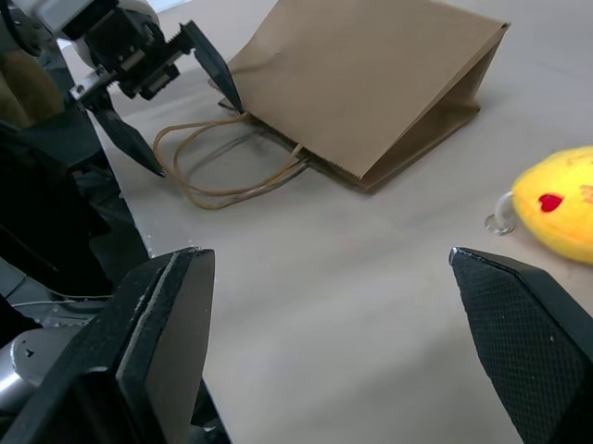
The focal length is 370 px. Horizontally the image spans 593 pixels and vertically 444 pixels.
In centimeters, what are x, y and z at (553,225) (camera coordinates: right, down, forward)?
(13.3, 0.1, 18.3)

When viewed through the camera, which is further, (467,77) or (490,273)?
(467,77)

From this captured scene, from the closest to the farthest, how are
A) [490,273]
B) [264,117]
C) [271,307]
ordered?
1. [490,273]
2. [271,307]
3. [264,117]

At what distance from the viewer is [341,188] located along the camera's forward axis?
265mm

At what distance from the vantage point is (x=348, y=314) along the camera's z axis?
0.644 feet

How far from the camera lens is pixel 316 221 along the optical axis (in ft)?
0.81

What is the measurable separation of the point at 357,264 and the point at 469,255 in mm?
127

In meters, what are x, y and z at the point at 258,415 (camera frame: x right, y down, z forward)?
(-0.015, 0.090, 0.168)

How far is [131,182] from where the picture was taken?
308 mm

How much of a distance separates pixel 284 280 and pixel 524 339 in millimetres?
158

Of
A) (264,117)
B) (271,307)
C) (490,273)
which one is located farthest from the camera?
(264,117)

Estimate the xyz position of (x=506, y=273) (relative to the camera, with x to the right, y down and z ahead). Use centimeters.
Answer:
(4.5, 1.1, 7.6)

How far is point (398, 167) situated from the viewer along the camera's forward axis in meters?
0.27

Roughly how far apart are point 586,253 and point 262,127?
25.4cm

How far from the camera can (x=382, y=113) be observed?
0.25 m

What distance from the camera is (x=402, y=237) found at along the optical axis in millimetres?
227

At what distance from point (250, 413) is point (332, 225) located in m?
0.12

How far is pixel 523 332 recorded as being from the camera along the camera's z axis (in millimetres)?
71

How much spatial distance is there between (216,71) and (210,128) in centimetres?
8.1

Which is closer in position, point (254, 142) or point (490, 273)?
point (490, 273)

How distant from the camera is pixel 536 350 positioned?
0.219 ft

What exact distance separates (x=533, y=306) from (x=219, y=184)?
0.818 ft
